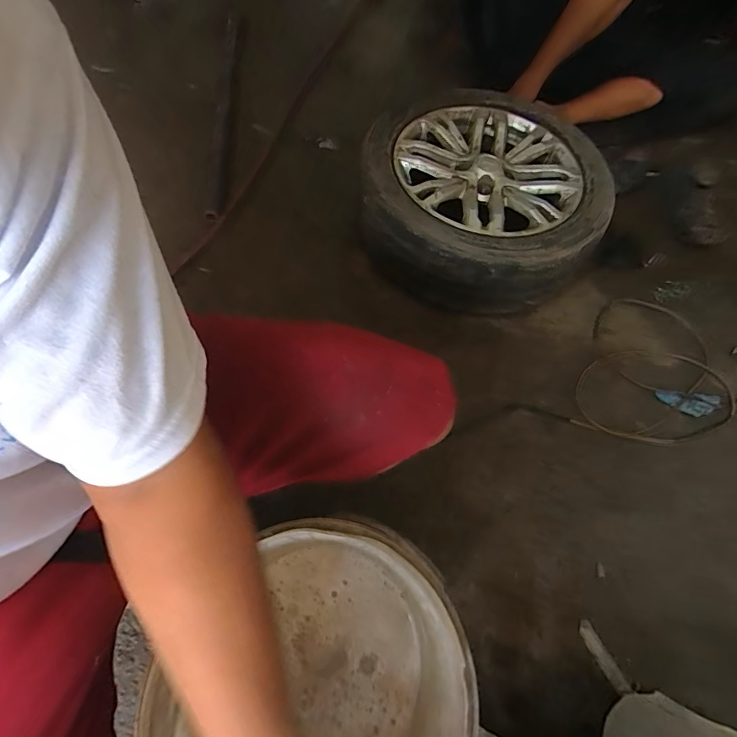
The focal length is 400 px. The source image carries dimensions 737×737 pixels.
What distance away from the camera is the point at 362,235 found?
2.985ft

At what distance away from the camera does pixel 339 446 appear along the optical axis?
0.429 m

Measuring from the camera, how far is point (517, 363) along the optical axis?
0.867m

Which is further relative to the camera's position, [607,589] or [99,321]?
[607,589]

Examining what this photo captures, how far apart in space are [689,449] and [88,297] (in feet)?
3.277

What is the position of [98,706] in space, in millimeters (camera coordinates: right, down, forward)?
(-268, 335, 402)

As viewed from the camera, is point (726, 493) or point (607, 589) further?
point (726, 493)

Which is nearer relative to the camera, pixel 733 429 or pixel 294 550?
pixel 294 550

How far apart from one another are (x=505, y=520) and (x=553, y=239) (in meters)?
0.539

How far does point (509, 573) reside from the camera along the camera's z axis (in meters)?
0.693

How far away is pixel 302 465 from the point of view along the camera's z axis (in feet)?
1.417

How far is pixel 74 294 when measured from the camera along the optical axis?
18.8cm

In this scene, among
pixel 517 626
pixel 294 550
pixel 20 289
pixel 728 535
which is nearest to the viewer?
pixel 20 289

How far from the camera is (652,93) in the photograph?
1.205 m

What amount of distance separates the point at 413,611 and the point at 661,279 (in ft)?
3.422

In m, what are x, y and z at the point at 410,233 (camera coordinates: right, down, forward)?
(0.081, -0.261, 0.785)

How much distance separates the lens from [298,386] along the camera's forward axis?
0.426 m

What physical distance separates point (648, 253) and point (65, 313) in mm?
1301

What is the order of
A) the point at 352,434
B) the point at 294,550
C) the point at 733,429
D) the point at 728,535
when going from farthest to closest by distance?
the point at 733,429 > the point at 728,535 > the point at 294,550 > the point at 352,434

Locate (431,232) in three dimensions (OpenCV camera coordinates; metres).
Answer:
(0.120, -0.258, 0.767)

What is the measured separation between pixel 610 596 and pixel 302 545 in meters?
0.536

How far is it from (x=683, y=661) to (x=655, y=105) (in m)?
1.429

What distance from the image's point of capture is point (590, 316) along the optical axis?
914mm
